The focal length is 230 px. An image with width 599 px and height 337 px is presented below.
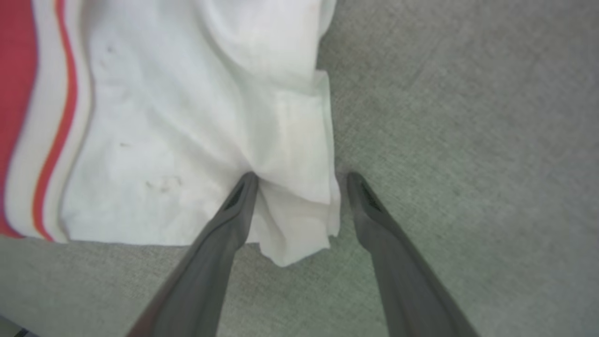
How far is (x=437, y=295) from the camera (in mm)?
55

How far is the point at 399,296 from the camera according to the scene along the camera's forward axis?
2.34 inches

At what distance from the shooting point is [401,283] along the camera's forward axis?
0.06m

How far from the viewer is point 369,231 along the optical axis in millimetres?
80

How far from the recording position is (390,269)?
0.217ft
